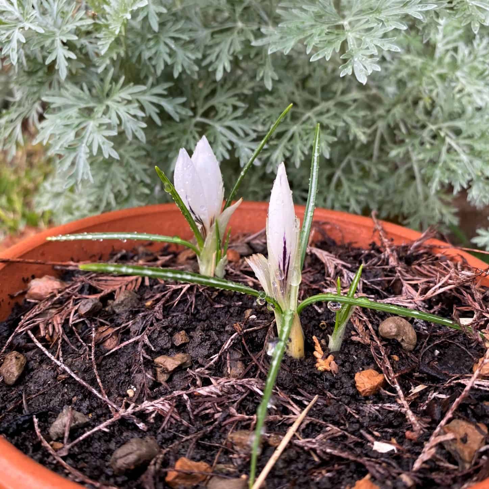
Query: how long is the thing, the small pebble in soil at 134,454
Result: Roughly 1.4 cm.
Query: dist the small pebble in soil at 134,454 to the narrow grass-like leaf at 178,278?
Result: Roughly 5.0 cm.
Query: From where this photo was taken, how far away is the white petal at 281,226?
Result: Roughly 23.3 cm.
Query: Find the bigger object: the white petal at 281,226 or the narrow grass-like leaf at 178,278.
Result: The narrow grass-like leaf.
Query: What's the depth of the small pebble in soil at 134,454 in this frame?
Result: Roughly 21.7 cm.
